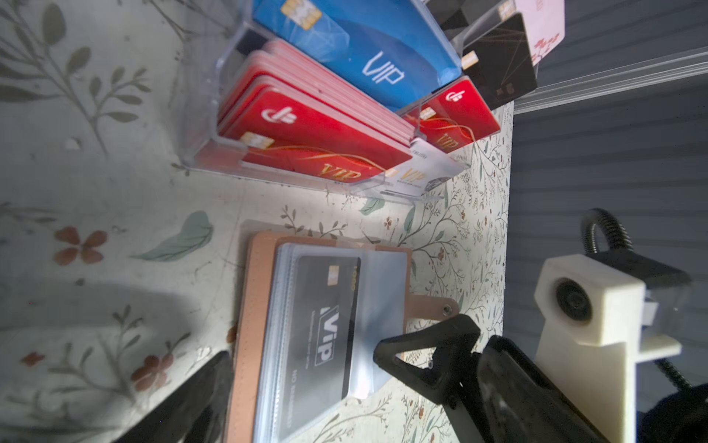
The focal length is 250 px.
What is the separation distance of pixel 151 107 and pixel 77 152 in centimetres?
2.6

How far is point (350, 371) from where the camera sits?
164 millimetres

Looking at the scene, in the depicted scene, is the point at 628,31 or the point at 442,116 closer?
the point at 442,116

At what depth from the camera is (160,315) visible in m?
0.096

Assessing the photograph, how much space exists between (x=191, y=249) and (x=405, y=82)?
119mm

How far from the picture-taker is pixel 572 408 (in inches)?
5.32

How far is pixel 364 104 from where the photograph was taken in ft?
0.325

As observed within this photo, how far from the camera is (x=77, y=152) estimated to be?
7.9 centimetres

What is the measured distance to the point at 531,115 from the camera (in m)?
0.666

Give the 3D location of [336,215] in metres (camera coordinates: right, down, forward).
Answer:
(-0.012, -0.004, 0.167)

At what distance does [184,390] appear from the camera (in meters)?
0.074

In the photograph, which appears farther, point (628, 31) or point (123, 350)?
point (628, 31)

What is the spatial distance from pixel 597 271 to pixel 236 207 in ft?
0.553

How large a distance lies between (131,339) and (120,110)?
0.249 ft

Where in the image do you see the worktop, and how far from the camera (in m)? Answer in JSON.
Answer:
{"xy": [114, 192], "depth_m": 0.085}

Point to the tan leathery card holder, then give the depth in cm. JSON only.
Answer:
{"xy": [256, 292], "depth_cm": 12.0}

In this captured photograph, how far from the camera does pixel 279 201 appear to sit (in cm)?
13.5

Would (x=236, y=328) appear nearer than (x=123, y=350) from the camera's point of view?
No

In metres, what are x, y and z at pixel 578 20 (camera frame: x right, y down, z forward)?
(0.414, -0.348, 0.459)

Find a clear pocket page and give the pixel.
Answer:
[386,292]
